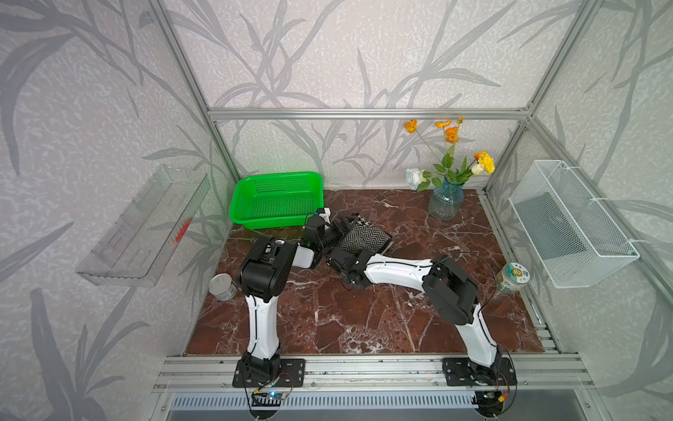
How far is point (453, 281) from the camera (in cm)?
56.0
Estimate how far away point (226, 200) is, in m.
1.148
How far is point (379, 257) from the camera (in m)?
0.663
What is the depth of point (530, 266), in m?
0.997
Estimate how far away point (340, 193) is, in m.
1.220
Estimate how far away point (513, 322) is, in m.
0.848
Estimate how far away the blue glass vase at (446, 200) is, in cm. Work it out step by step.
Endpoints: (429, 196), (462, 203)
True size ≈ 13.1 cm
Apparent size = √((462 − 429)² + (203 − 196)²) = 34 px
Focal length ≈ 260 px
Depth = focal length × true size ÷ apparent size = 260 × 13.1 ÷ 34 = 100.2 cm
